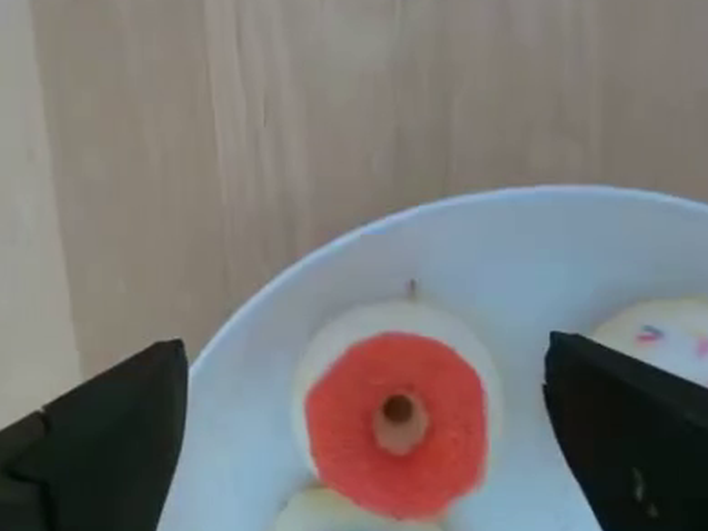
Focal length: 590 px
1. What is the distance between the camera and the white plate at (541, 242)? Answer in a sentence.
The white plate at (541, 242) has a depth from the camera of 0.139 m.
2. Tell me the distance between the camera and point (124, 444). Answer in a sentence.
The distance between the lens and point (124, 444) is 0.076 m.
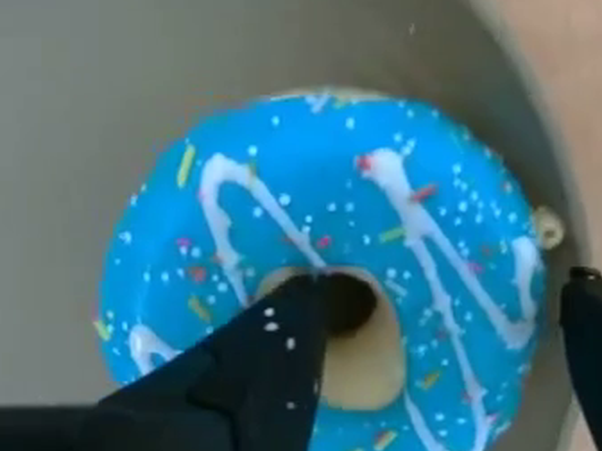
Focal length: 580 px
3. What is the distance between the camera and point (454, 448)? Answer in a sentence.
Point (454, 448) has a depth from the camera of 0.112 m.
4. Tell me the distance between the camera and point (509, 93). Answer in a sentence.
The distance between the lens and point (509, 93) is 0.122 m.
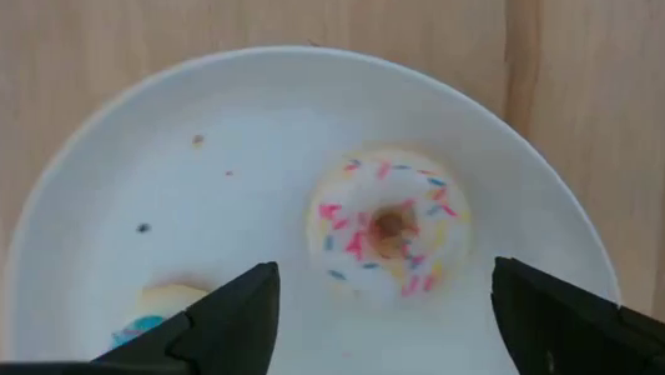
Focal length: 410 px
5. What is the distance between the camera and point (19, 29)? Answer in a sentence.
Point (19, 29) has a depth from the camera of 0.145 m.
6. Tell me the distance between the camera and the white plate at (255, 133). Answer in a sentence.
The distance between the lens and the white plate at (255, 133) is 0.131 m.
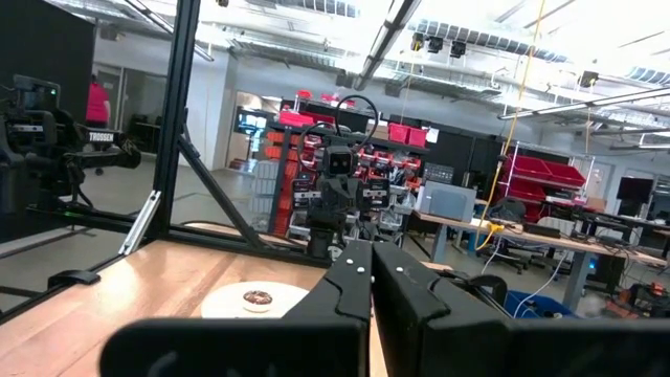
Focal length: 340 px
7. What is the distance between the camera and the white plate at (226, 304)? Answer in a sentence.
The white plate at (226, 304) has a depth from the camera of 0.508 m.
8. Tell me the distance between the camera and point (292, 123). Answer in a sentence.
The distance between the lens and point (292, 123) is 2.787 m.
